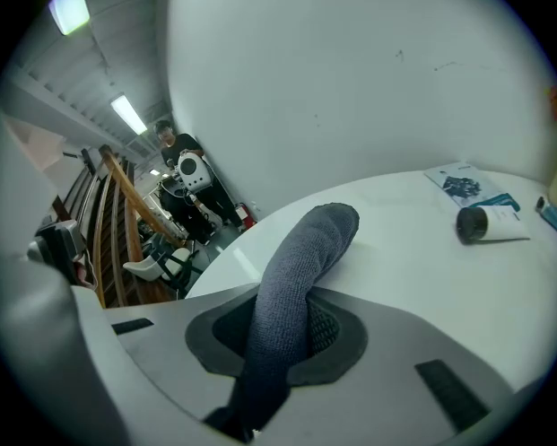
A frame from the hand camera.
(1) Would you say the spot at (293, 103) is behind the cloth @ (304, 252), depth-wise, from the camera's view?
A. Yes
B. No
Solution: A
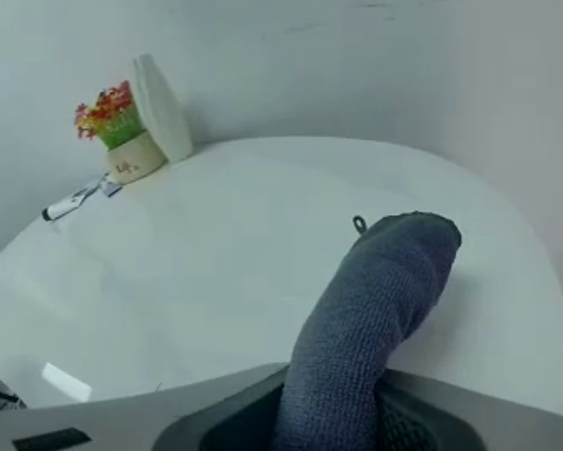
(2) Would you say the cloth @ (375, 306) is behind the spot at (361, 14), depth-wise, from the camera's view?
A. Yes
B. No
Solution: B
